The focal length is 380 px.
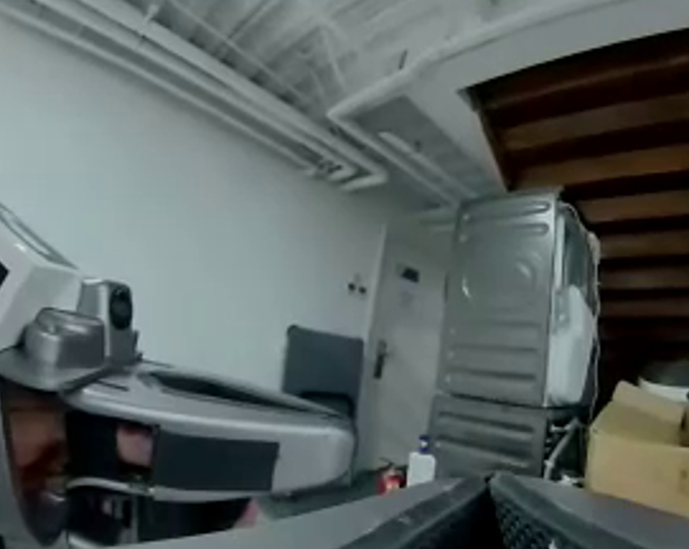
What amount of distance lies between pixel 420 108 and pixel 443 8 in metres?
0.55

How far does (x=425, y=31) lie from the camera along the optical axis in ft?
5.95

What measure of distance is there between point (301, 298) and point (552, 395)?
198.0 cm

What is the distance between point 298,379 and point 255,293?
61.9cm

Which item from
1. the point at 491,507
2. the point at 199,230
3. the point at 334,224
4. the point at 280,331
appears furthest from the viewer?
the point at 334,224

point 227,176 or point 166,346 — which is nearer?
point 166,346

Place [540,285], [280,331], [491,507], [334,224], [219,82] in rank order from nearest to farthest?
1. [491,507]
2. [540,285]
3. [219,82]
4. [280,331]
5. [334,224]

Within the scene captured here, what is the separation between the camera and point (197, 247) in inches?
95.01

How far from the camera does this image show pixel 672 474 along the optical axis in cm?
56.2

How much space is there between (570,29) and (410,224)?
2.40 m

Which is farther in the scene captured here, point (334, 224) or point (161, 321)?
point (334, 224)

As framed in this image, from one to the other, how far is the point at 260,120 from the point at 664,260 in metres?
2.74

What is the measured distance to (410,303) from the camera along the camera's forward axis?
11.389 feet

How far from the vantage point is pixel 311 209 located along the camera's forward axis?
9.629 feet

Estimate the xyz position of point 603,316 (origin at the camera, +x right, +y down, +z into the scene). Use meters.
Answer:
(1.812, 0.300, 2.281)

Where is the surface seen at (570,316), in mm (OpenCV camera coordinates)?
(820, 156, 1234)

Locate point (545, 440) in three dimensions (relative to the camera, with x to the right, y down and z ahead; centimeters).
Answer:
(62.7, 56.0, 106.9)

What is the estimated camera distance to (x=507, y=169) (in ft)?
6.83

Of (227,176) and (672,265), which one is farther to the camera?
(227,176)

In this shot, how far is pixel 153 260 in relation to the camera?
225.3 centimetres

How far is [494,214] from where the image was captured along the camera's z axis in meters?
1.46

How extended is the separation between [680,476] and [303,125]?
8.380 feet

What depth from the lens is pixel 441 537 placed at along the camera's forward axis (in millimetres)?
78
